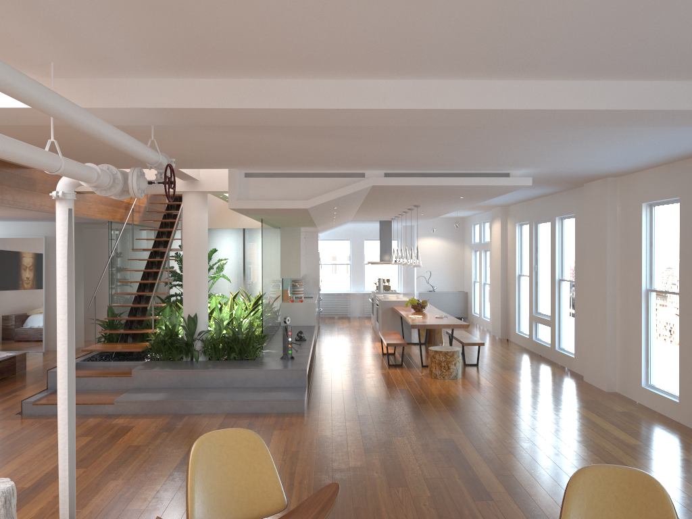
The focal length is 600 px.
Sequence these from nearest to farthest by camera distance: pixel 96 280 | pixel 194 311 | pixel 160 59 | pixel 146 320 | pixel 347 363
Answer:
pixel 160 59, pixel 194 311, pixel 146 320, pixel 347 363, pixel 96 280

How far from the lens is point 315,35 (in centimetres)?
284

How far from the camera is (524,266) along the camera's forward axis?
11.6 meters

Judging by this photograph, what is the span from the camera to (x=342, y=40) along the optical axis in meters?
2.92

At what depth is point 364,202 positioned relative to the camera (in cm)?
898

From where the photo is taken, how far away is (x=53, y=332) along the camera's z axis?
10960mm

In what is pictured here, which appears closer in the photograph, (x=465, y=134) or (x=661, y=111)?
(x=661, y=111)

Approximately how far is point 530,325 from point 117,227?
7310 millimetres

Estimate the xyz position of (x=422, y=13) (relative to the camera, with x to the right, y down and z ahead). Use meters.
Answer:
(0.33, -1.06, 2.58)

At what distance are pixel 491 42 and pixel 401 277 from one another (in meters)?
13.9

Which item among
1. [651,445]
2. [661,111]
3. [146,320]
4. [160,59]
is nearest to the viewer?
[160,59]

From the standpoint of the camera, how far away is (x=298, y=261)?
11.5 meters

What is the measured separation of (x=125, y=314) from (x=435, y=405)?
564cm

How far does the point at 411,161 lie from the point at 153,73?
3.28 meters

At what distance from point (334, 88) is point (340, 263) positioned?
13276 millimetres

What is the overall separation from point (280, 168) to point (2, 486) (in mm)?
4143

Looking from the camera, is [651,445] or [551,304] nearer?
[651,445]

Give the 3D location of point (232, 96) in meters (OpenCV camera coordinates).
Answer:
(-0.67, -0.96, 3.55)

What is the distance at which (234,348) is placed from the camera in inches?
307

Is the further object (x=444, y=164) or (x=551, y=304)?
(x=551, y=304)

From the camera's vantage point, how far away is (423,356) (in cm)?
1022

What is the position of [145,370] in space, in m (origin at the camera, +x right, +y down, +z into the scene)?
(-2.40, 1.33, 7.18)

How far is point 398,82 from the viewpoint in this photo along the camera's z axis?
3577mm
